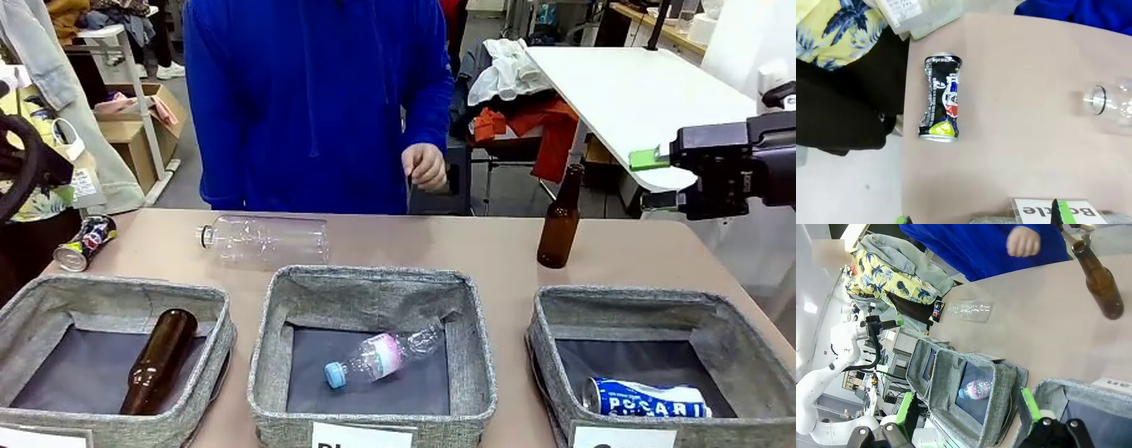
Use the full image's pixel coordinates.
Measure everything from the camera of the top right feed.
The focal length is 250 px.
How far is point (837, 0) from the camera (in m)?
0.208
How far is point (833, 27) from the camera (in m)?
0.240
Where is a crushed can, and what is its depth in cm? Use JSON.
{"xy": [941, 99], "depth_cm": 29.8}
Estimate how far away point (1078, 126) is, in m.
0.350
